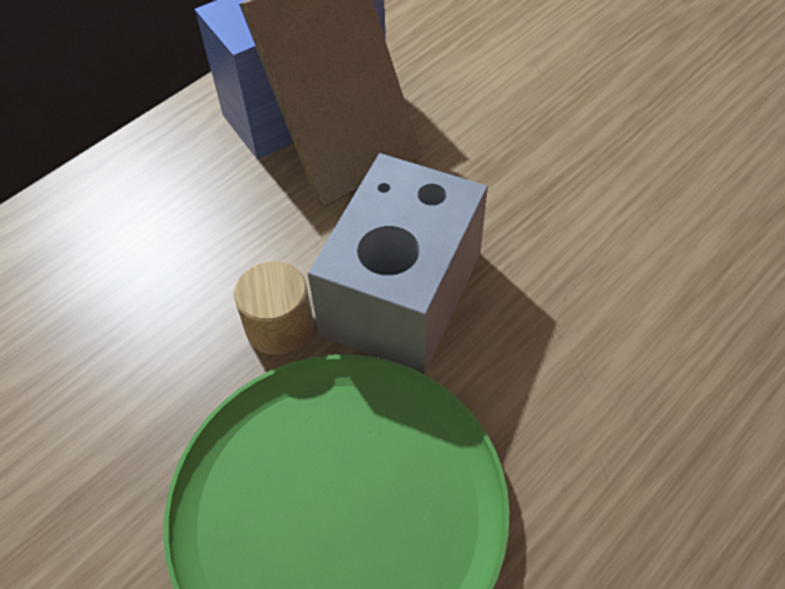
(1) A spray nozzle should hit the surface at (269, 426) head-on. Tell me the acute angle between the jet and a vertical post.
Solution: ~0 degrees
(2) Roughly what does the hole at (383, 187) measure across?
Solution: ~7 millimetres
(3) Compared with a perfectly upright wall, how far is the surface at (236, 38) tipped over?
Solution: ~90 degrees
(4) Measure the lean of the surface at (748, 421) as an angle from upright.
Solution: ~90 degrees
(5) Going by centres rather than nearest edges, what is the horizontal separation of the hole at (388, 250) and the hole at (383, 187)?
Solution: ~42 millimetres
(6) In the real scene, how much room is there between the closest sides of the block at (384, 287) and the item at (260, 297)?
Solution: ~4 millimetres
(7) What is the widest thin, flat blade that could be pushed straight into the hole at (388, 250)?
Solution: ~32 millimetres
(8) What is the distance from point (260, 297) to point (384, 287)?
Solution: ~71 millimetres
